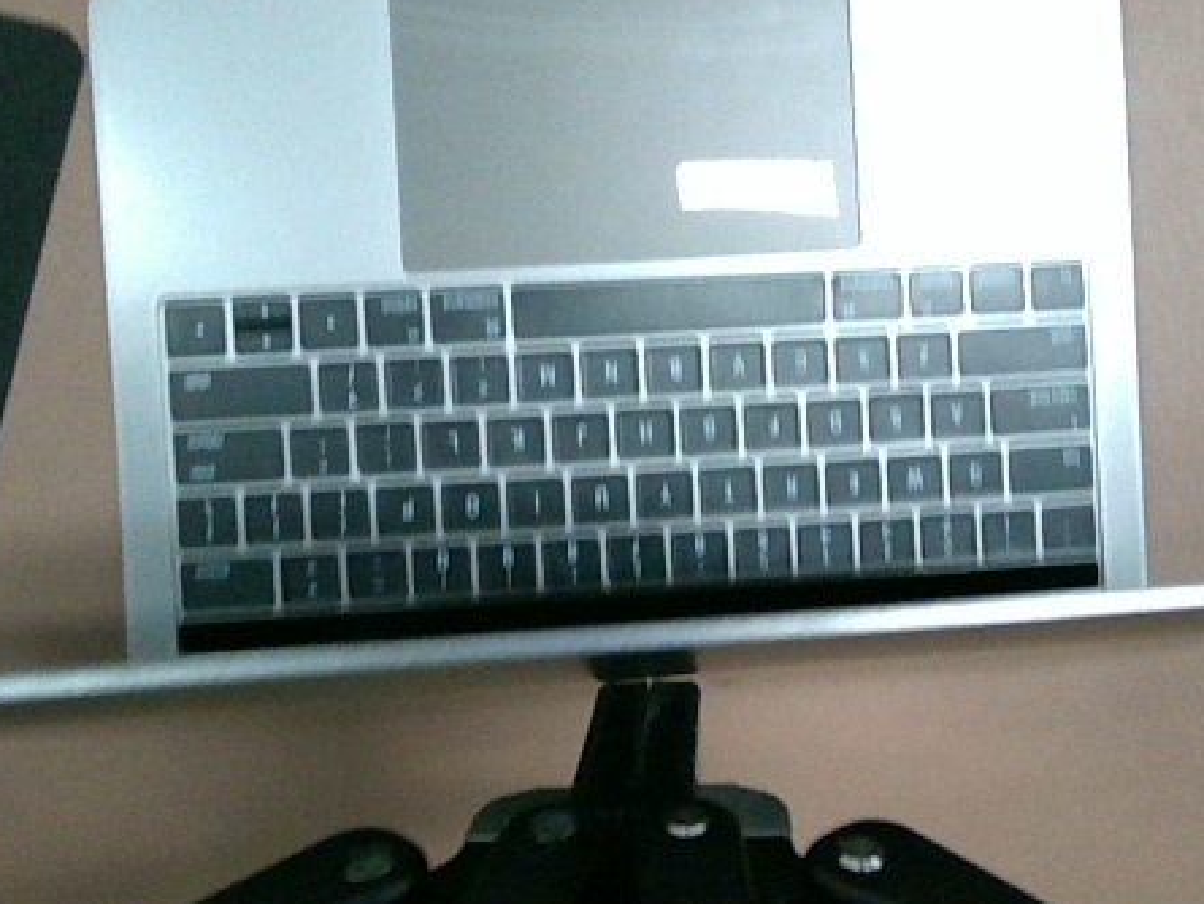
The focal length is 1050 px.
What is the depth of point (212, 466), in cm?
29.9
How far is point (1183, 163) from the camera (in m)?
0.326
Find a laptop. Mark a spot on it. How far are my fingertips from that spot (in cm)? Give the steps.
Where the fingertips would meet: pixel (648, 746), depth ≈ 16.4 cm
Laptop: pixel (629, 269), depth ≈ 30.7 cm
Ahead = object depth - fingertip depth = 30.7 - 16.4 = 14.3 cm
Right of the fingertips ≈ -1.5 cm
Down from the fingertips ≈ -8.6 cm
Straight-line distance = √(ahead² + right² + down²) = √(14.3² + (-1.5)² + (-8.6)²) = 16.8 cm
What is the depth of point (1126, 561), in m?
0.320
